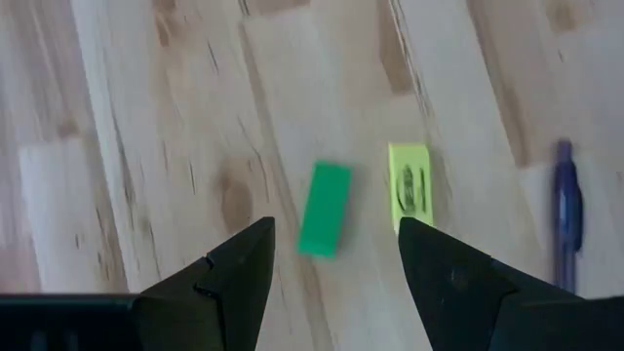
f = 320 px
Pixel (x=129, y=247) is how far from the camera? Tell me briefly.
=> About 7 in from the camera.
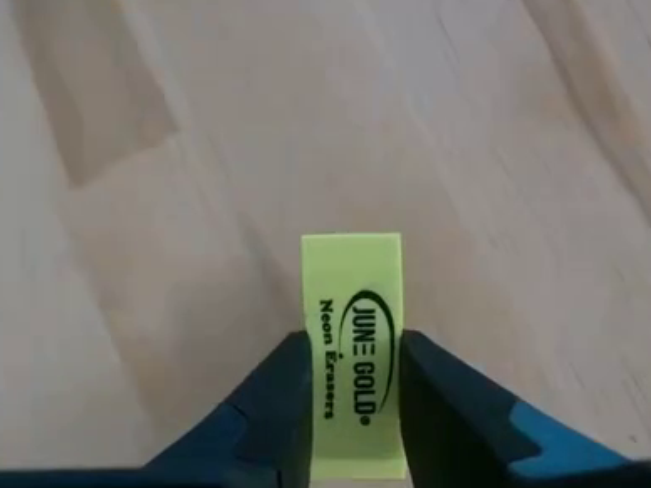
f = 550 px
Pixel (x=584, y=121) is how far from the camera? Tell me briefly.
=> About 5 in from the camera.
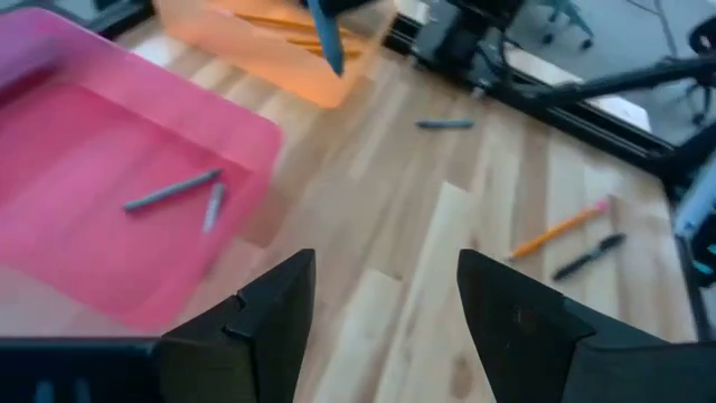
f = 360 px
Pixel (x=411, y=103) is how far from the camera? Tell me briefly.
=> About 19 in from the camera.
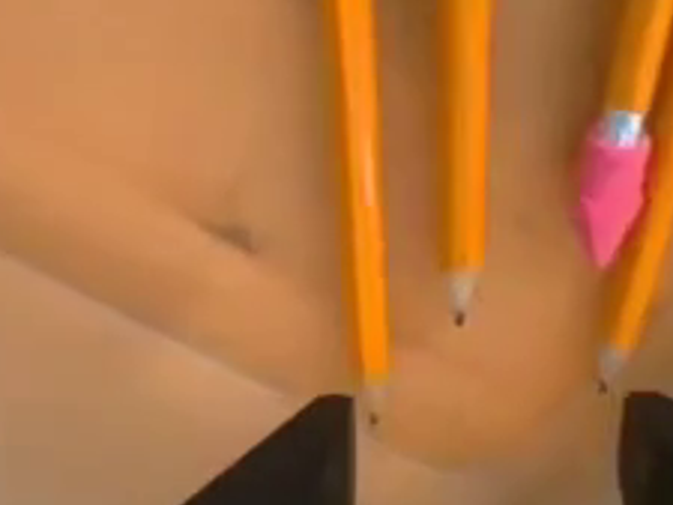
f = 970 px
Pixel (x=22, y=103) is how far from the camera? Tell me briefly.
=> About 6 in from the camera.
